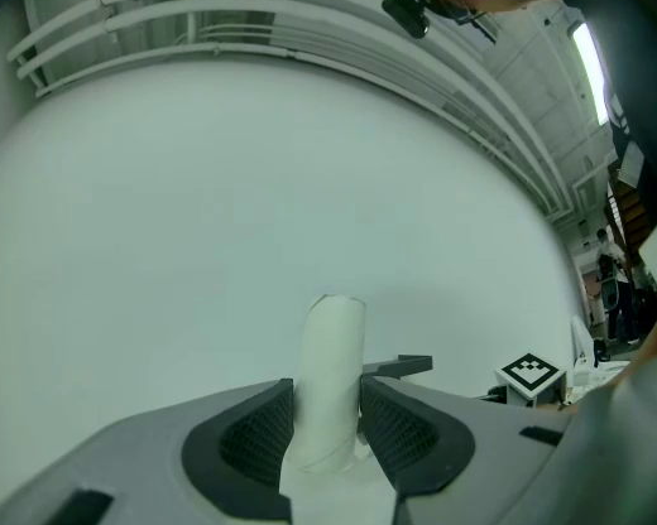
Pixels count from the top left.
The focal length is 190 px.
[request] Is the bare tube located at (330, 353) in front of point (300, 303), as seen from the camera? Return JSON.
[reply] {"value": true}
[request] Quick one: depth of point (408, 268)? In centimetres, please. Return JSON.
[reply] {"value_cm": 42.9}
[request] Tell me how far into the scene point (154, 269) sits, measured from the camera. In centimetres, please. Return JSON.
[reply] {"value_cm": 24.6}
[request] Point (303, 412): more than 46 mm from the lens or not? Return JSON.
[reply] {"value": true}
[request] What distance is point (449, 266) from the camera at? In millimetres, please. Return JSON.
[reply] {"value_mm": 493}
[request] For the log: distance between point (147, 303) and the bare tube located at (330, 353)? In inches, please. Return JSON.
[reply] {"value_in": 12.2}
